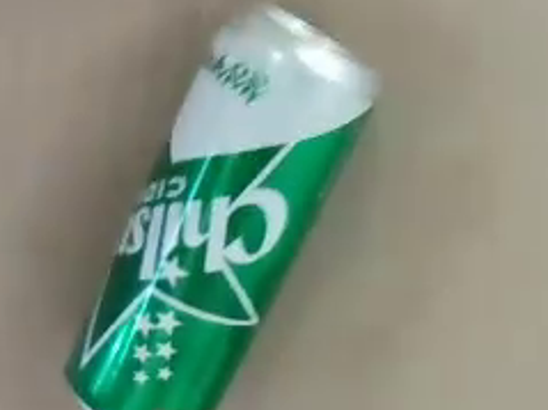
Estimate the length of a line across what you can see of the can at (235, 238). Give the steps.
Physical size ≈ 4.9 cm
Edge pixels: (144, 193), (289, 266)
Size in the image = √((289 - 144)² + (266 - 193)²) = 162 px
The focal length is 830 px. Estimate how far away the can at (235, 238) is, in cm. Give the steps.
Distance from the camera = focal length · physical size / size in the image = 830 · 4.9 / 162 = 25.1 cm
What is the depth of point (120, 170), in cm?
28.0
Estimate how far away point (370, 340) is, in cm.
31.1
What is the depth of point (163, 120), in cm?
27.6
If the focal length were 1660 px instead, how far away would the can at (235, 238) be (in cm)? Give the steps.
Distance from the camera = focal length · physical size / size in the image = 1660 · 4.9 / 162 = 50.2 cm
